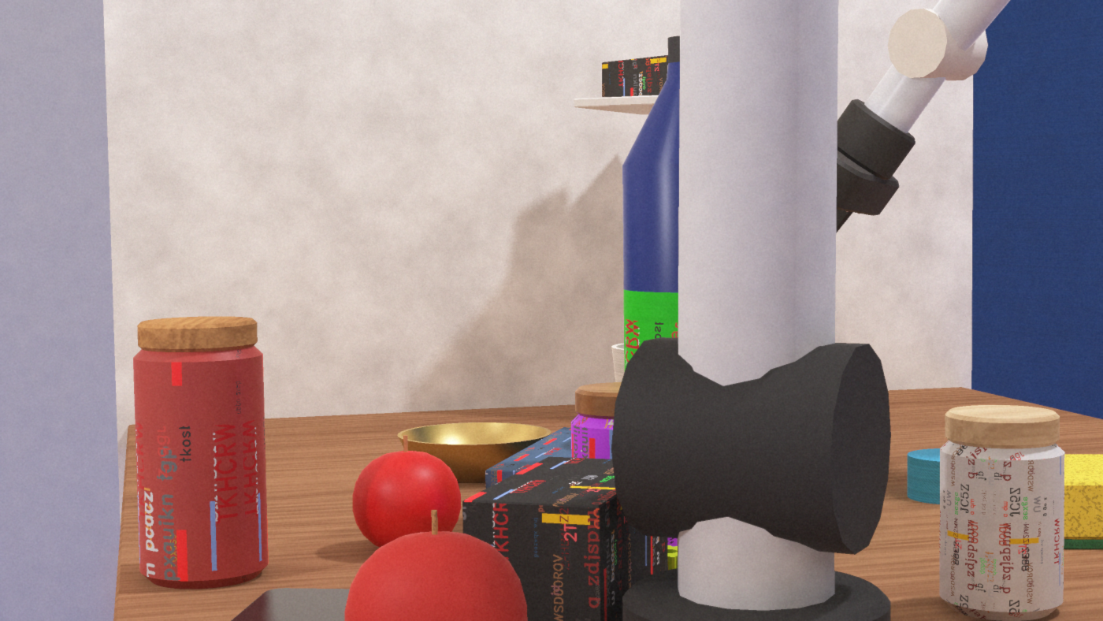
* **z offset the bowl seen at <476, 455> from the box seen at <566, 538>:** 0.45 metres.
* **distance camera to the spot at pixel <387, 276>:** 1.62 metres.
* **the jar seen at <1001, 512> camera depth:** 0.81 metres.
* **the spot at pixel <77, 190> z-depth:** 3.88 metres.
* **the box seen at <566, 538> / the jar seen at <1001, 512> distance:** 0.22 metres.
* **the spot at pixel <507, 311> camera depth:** 1.65 metres.
